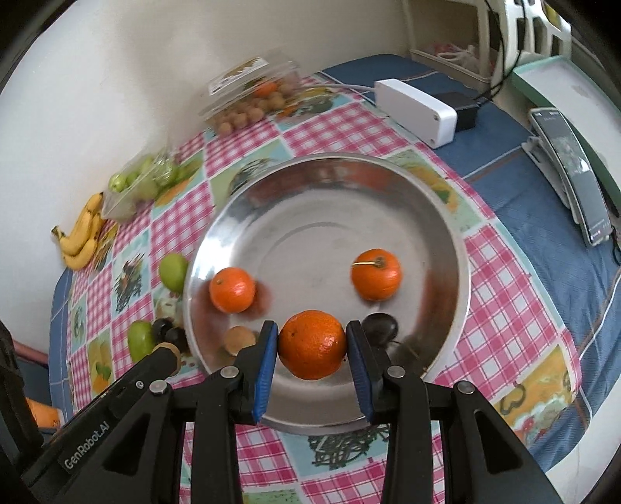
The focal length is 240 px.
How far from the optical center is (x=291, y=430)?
0.420 ft

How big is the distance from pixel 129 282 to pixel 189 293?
0.623 feet

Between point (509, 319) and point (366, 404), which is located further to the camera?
point (509, 319)

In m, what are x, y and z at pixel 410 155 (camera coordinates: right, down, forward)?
(0.110, -0.121, 0.222)

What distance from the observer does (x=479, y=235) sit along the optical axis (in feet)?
0.55

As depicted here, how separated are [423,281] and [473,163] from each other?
155mm

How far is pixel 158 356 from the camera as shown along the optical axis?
0.405 ft

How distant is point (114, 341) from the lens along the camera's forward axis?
0.26 metres

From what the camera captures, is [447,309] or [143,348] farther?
[143,348]

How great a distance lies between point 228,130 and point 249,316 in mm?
318

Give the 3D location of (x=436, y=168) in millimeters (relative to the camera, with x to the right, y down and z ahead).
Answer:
(133, -103, 207)

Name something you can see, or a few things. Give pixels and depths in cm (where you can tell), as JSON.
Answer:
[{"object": "white box", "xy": [415, 111], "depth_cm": 20.4}, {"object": "brown fruit", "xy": [238, 338], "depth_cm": 18.1}, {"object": "round metal plate", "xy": [295, 186], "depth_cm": 23.1}, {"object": "tangerine", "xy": [313, 344], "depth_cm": 10.7}, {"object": "stand", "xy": [549, 169]}, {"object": "dark plum", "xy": [381, 327], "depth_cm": 15.1}]

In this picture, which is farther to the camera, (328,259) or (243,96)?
(243,96)

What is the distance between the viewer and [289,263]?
21.6 centimetres

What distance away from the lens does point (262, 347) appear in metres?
0.10

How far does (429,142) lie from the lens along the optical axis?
21.8 cm

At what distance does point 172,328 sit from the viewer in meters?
0.20

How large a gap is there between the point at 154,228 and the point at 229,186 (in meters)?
0.15
